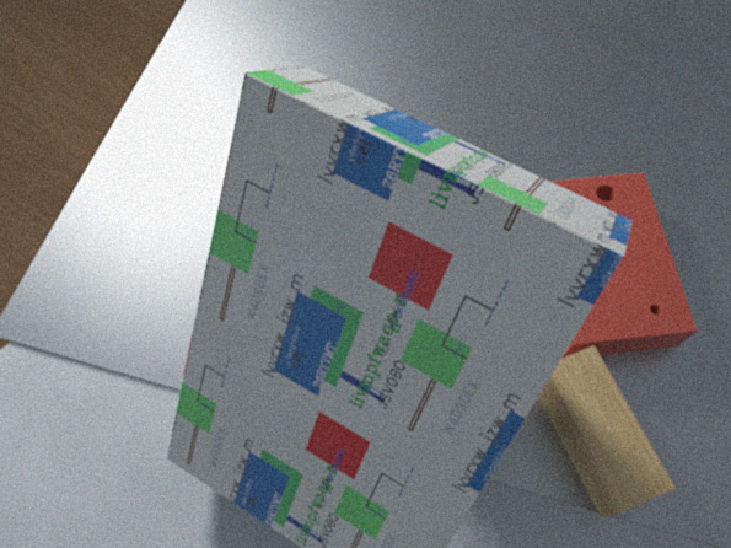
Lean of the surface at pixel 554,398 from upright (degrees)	1
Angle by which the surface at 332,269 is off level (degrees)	52
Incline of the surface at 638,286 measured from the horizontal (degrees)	0
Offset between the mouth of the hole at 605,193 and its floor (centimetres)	1
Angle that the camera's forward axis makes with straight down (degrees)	26
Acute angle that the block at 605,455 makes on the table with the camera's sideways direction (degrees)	69
